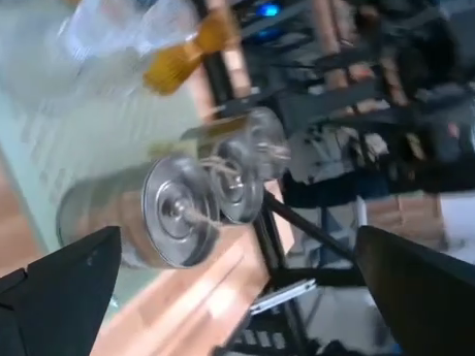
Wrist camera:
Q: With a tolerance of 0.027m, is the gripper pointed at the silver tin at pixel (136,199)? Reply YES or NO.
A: NO
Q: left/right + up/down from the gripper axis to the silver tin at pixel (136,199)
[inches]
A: 2.3 to the left and 1.0 down
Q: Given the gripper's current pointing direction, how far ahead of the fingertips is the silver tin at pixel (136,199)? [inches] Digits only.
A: 4.0
